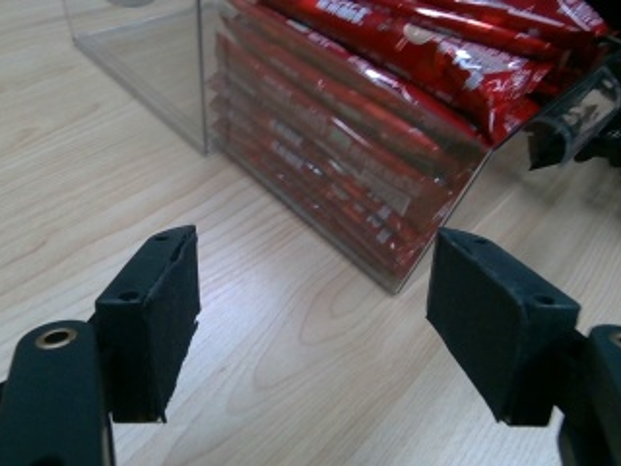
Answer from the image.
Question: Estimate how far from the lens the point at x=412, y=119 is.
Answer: Roughly 0.168 m.

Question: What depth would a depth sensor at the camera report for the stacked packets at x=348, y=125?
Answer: Roughly 0.187 m.

